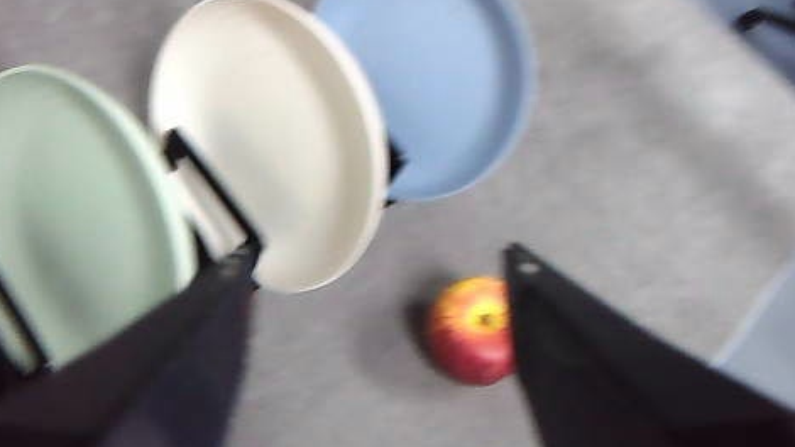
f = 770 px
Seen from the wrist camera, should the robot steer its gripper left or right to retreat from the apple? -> left
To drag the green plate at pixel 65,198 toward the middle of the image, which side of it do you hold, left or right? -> right
